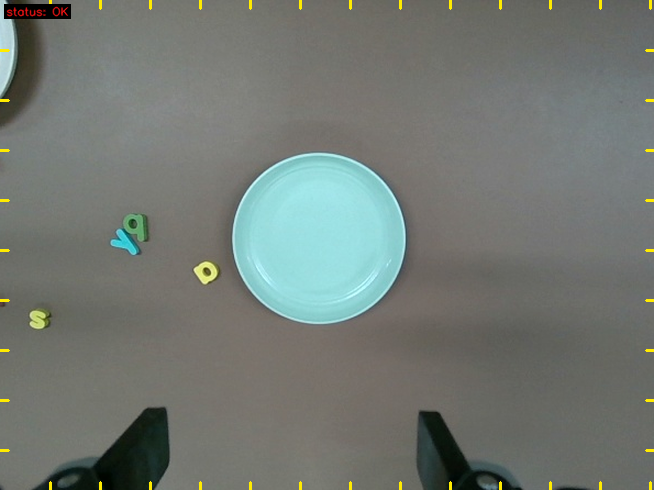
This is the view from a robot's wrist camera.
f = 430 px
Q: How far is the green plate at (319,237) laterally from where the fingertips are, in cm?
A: Right by 0.8 centimetres
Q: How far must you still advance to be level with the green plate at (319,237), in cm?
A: Roughly 35.2 centimetres
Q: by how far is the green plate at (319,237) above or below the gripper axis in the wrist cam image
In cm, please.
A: Up by 5.2 centimetres
